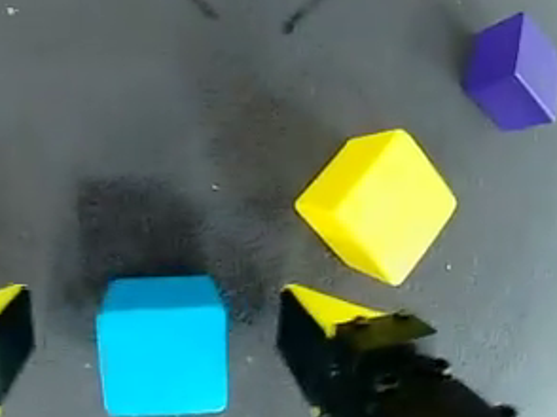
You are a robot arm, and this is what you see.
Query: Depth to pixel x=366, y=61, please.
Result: 12.8 cm
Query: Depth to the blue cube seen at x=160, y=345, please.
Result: 8.3 cm
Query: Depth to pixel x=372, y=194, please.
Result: 9.6 cm
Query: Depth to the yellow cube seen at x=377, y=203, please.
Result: 9.6 cm
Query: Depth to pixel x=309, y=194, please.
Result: 11.8 cm
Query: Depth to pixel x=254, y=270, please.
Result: 12.1 cm
